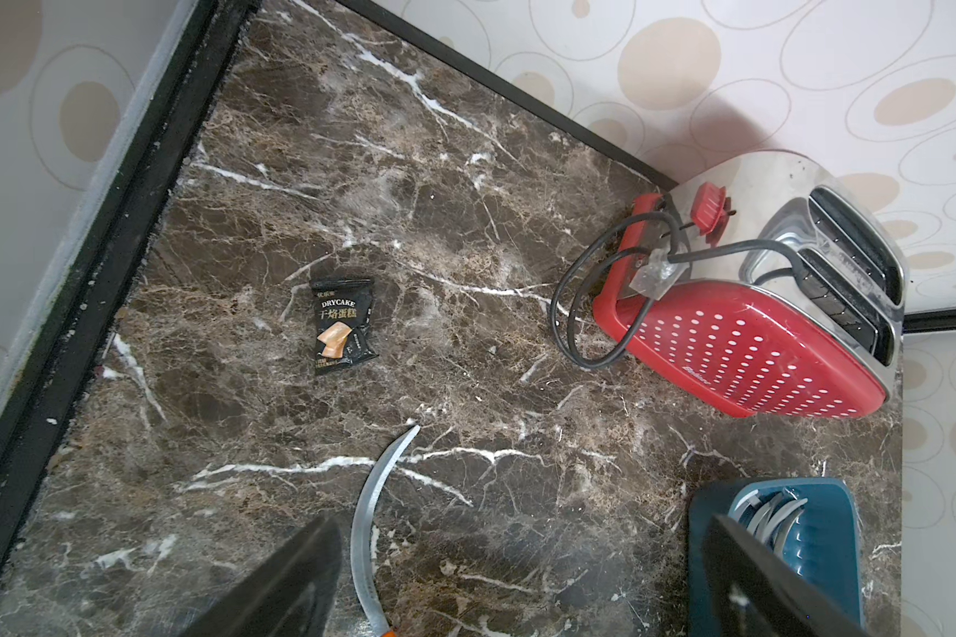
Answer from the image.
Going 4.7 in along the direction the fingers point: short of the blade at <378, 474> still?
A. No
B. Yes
B
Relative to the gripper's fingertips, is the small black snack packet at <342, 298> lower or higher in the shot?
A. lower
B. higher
B
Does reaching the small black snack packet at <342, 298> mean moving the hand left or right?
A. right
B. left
B
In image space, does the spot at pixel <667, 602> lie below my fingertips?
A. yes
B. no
A
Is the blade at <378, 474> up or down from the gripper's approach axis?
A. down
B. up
A
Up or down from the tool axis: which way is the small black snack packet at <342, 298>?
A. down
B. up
A
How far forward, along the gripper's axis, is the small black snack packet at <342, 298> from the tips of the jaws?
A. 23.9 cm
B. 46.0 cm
A
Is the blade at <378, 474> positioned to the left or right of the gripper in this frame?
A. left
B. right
A
